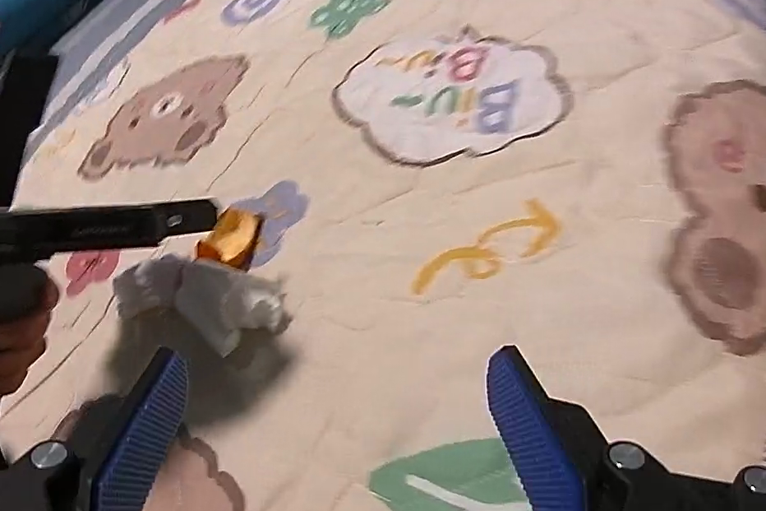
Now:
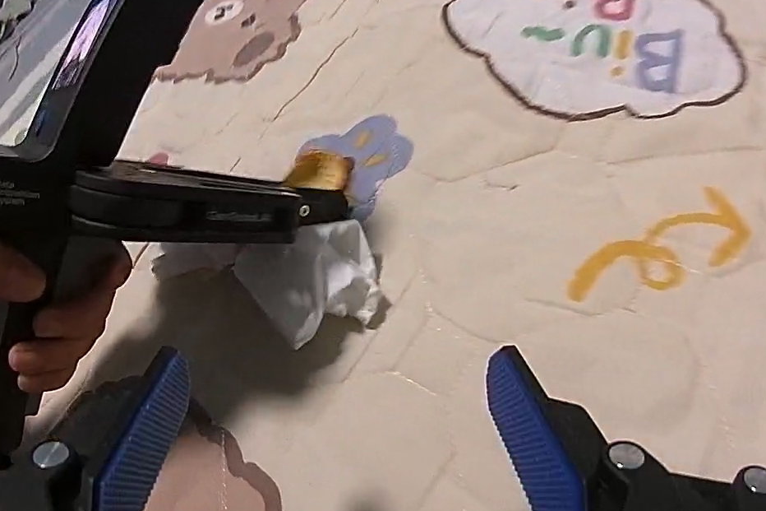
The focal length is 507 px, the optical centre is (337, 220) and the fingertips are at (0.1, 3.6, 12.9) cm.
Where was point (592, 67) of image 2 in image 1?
[443, 122]
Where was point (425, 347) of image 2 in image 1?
[314, 341]
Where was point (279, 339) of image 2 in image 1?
[210, 350]
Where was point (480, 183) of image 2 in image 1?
[357, 222]
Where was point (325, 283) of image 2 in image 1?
[242, 307]
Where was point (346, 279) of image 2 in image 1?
[255, 302]
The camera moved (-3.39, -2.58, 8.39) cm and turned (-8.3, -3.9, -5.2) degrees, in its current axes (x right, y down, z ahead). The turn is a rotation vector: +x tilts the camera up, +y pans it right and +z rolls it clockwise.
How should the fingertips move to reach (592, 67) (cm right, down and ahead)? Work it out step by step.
In image 1: (443, 122)
Lens distortion: too large to triangulate
Estimated depth ≈ 24.2 cm
Right of the camera ≈ 13.9 cm
Down from the camera ≈ -8.4 cm
Offset = (right, down, depth) - fingertips = (13.9, -8.4, 24.2) - (0.1, 3.6, 12.9) = (13.8, -12.0, 11.3) cm
Between the fingers? no
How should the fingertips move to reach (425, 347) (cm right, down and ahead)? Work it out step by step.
In image 1: (314, 341)
Lens distortion: small
With the camera's turn undone = (314, 341) rotated by (8.3, 3.9, 5.2) degrees = (341, 264)
Shift in x = 341 - 425 = -84 px
Pixels from centre = 341 - 337 = 4 px
Depth = (focal length * move right - pixels from centre * move ahead) / shift = (507 * (-3.39) - 4 * 8.39) / (-84) = (-1718.73 - 33.56) / (-84) = -1752.29 / (-84) = 20.9 cm
Right of the camera ≈ 3.7 cm
Down from the camera ≈ 5.4 cm
Offset = (right, down, depth) - fingertips = (3.7, 5.4, 20.9) - (0.1, 3.6, 12.9) = (3.6, 1.8, 8.0) cm
Between the fingers? no
